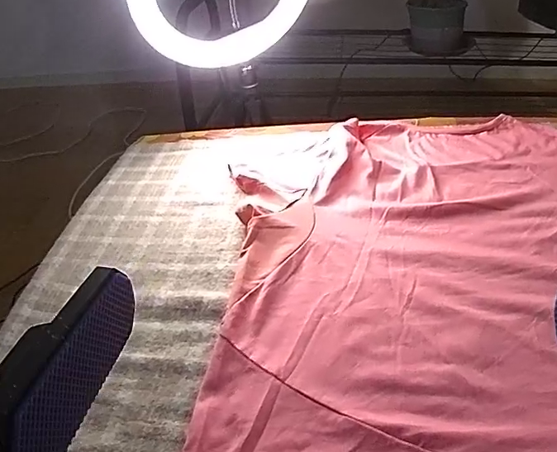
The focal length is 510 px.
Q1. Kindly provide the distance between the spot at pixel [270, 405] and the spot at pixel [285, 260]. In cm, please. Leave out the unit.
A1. 15

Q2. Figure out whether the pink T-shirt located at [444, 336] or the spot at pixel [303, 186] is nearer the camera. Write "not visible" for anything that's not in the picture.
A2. pink T-shirt located at [444, 336]

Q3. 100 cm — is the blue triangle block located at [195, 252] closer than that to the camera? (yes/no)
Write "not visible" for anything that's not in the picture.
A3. not visible

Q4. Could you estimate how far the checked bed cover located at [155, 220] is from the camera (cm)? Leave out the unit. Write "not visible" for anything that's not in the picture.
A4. 54

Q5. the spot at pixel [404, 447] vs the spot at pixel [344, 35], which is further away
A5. spot at pixel [344, 35]

